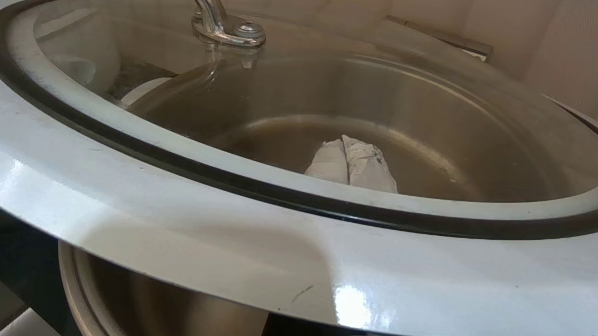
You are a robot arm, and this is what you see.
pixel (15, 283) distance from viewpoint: 29.8 centimetres
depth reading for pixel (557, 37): 32.7 centimetres
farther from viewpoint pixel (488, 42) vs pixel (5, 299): pixel (488, 42)
